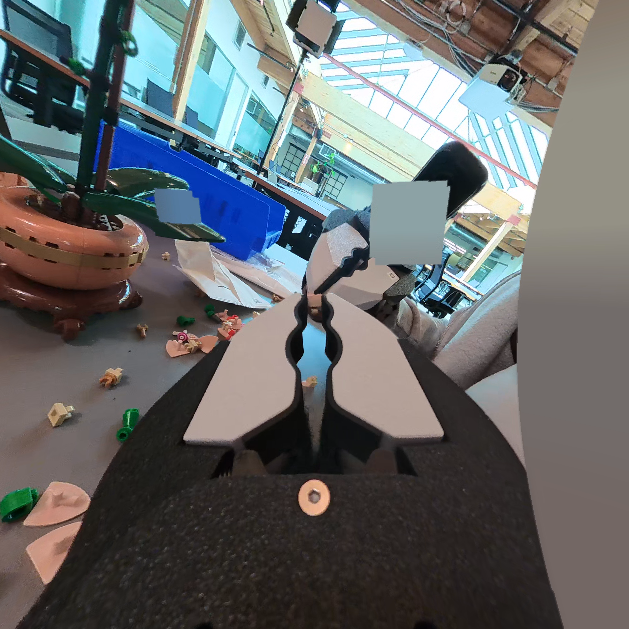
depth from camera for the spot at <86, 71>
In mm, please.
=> About 136 millimetres.
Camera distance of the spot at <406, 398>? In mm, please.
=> It's roughly 73 millimetres from the lens.
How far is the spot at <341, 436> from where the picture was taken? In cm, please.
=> 7.2 centimetres or so.
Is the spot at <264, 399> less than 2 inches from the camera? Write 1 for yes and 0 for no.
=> 0
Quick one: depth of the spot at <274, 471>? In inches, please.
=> It's roughly 6.6 inches from the lens.
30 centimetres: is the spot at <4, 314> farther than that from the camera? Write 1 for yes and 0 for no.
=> 0
